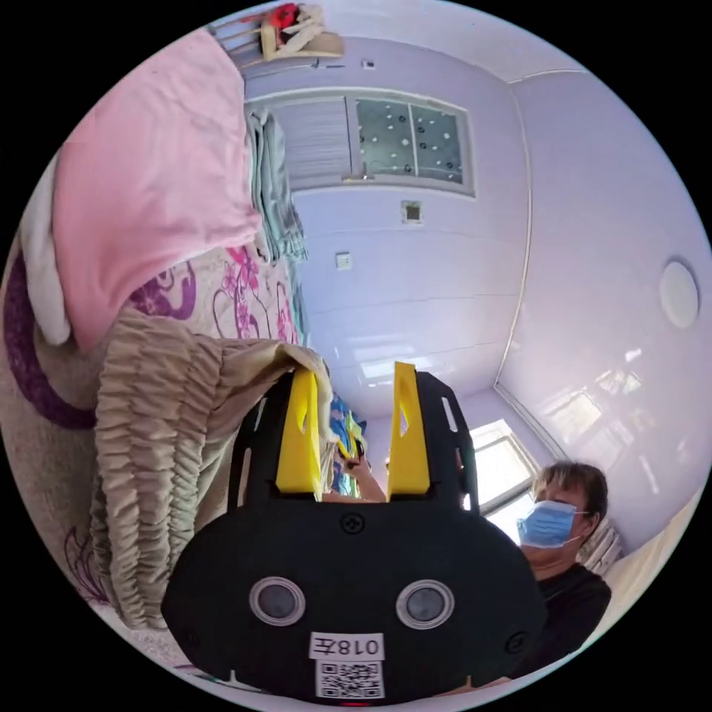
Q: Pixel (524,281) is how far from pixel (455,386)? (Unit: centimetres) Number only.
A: 135.7
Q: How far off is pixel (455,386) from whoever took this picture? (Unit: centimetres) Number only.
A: 220.8
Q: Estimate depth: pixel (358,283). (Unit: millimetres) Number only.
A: 1430
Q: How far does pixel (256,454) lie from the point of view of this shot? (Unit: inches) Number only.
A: 2.7
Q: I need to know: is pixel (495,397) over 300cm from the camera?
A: No.
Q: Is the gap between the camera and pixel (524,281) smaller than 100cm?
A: No.
